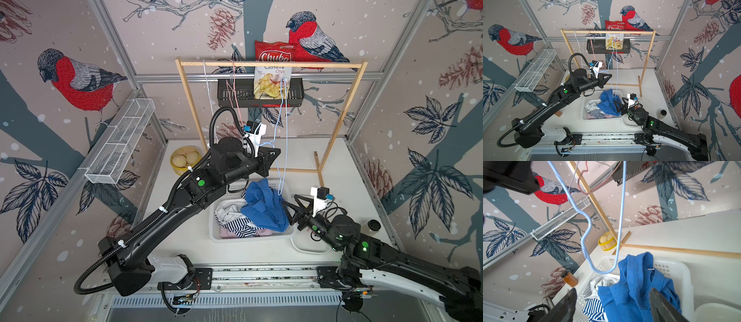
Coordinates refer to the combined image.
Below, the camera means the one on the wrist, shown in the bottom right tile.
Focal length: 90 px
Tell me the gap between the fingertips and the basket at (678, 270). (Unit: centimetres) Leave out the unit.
23.4

